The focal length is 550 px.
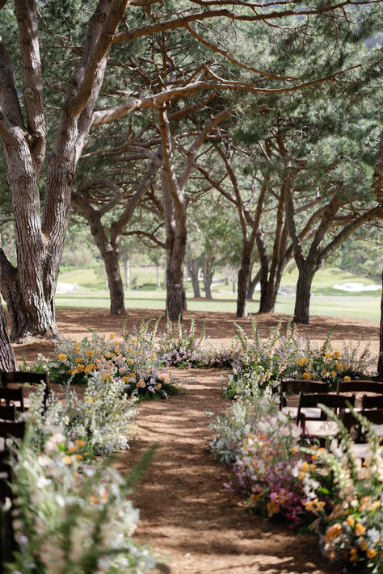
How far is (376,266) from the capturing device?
54.9 m

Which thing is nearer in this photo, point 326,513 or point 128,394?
point 326,513

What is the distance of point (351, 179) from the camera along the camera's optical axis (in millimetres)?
13172

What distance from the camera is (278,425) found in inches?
162

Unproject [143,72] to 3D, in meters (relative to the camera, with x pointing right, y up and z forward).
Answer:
(-1.14, 5.11, 13.08)

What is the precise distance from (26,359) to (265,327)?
9.26 meters

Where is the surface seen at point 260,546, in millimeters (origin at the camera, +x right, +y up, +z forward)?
(443, -1662, 3521)

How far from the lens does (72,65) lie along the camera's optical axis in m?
12.7

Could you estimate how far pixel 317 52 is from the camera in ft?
33.1

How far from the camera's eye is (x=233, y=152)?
1947cm

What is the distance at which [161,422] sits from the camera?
6406 millimetres

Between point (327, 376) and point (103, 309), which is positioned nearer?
point (327, 376)

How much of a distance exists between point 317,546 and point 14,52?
1305 cm

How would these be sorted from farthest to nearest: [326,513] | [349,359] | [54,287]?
1. [54,287]
2. [349,359]
3. [326,513]

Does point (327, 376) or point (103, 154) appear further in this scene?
point (103, 154)

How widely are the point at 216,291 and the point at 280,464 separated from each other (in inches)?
2455

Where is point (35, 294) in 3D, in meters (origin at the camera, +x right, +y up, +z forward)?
(-2.94, -0.14, 10.34)

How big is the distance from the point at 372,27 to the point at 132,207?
10.4 m

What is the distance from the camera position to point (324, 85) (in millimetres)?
10625

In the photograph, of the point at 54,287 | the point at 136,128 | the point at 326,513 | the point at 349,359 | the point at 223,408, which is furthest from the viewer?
the point at 136,128

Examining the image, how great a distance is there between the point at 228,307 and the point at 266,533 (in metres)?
27.7

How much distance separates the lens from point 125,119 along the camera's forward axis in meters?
16.8

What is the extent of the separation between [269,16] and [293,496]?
7284 mm
